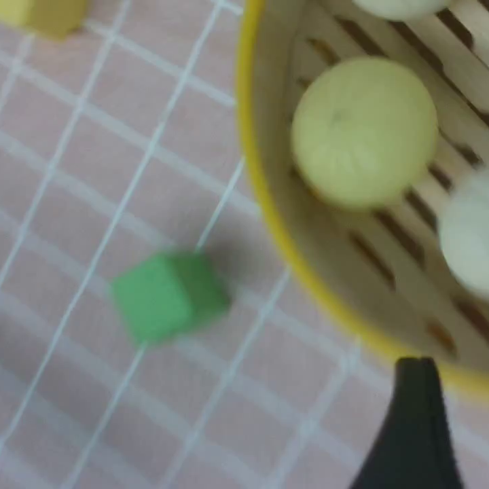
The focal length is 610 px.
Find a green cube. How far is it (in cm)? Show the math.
Pixel: (170, 296)
Endpoints: (123, 318), (214, 272)
Span in the image = sqrt((214 - 123)^2 + (318 - 272)^2) = 102 px
Actual span: about 4.7 cm
Depth = focal length * actual span / span in the image = 610 * 4.7 / 102 = 28.1 cm
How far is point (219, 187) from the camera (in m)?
0.293
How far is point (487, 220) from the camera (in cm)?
20.6
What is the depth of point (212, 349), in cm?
30.5
